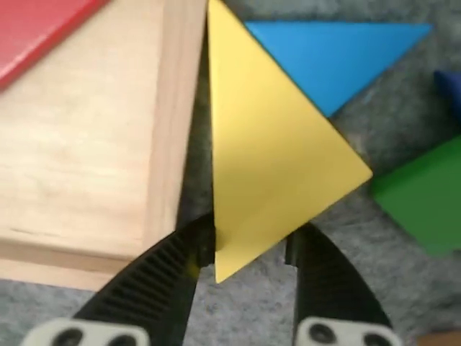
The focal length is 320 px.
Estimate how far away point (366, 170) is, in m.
0.10
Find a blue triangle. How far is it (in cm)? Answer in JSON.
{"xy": [338, 50], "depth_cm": 8.6}
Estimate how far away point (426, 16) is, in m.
0.09
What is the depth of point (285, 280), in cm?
12.8
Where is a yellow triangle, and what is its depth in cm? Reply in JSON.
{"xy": [266, 151], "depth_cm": 9.9}
